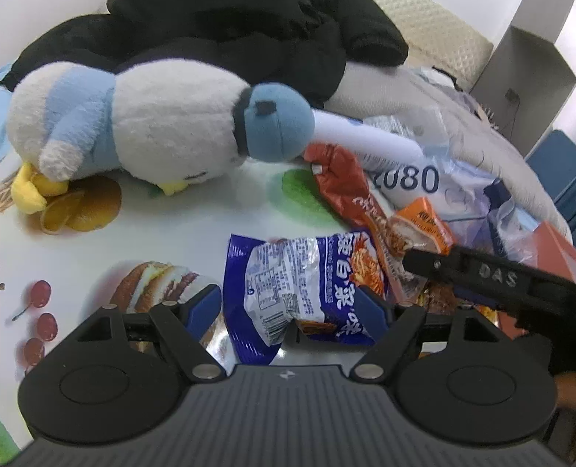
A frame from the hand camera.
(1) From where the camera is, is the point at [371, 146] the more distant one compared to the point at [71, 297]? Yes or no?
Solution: yes
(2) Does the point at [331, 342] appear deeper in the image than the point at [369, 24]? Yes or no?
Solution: no
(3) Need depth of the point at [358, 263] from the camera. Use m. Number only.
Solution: 0.214
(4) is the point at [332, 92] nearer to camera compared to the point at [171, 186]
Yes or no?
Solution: no
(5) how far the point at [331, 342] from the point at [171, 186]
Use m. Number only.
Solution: 0.172
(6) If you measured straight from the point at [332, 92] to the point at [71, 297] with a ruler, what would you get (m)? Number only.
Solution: 0.422
